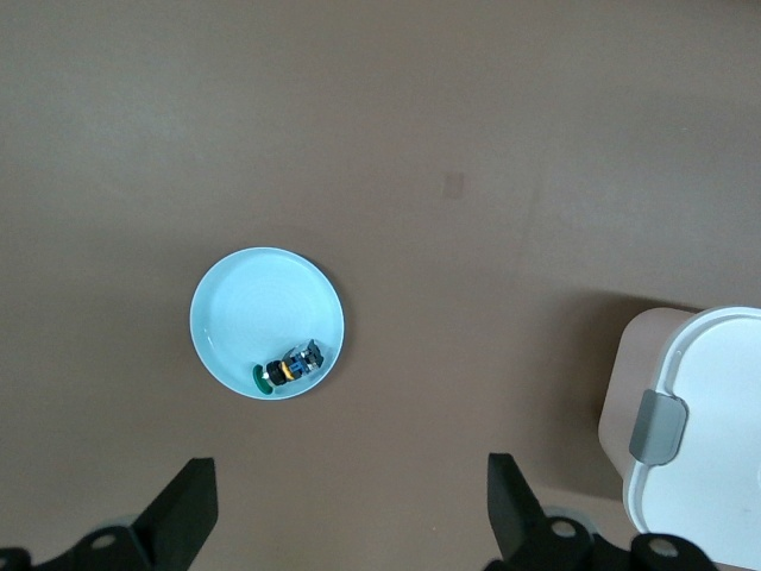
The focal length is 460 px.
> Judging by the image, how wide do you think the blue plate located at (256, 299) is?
It's about 188 mm across.
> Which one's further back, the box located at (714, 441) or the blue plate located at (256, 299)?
That's the blue plate.
